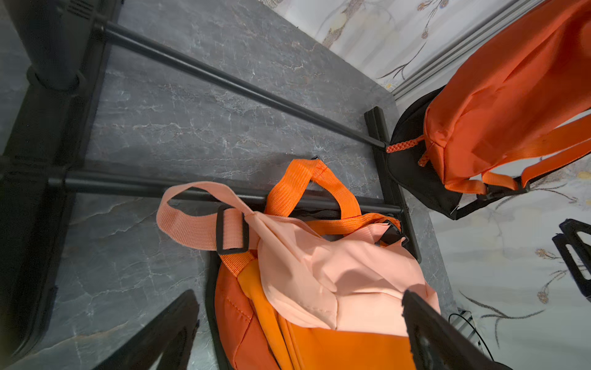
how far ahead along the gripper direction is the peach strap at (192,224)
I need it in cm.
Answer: approximately 9.5 centimeters
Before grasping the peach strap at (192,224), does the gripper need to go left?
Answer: yes
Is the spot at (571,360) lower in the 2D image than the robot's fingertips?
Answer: yes
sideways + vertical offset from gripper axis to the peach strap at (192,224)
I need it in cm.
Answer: 10.2 centimeters left and 3.2 centimeters down
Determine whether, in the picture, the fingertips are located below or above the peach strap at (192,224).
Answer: below
